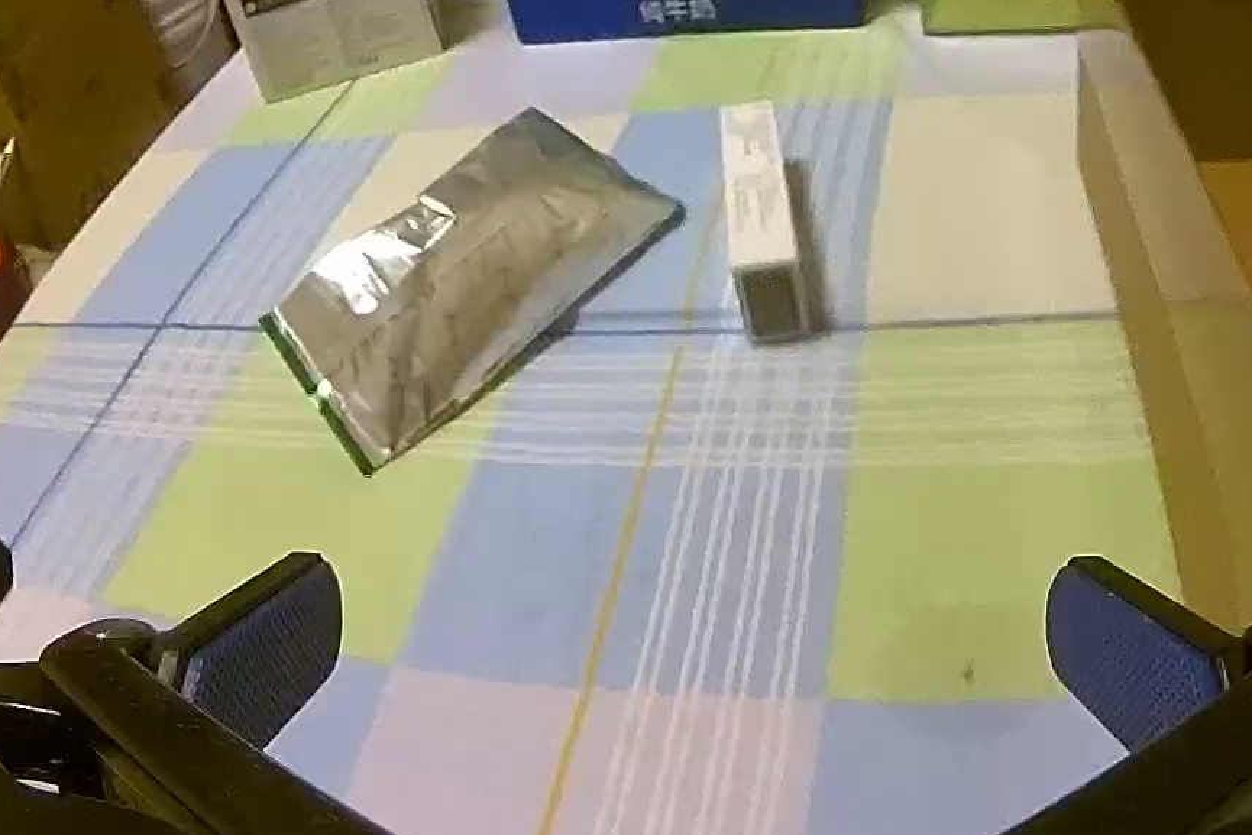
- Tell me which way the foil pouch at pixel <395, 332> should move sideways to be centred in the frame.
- Right
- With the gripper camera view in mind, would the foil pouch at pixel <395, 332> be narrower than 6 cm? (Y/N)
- N
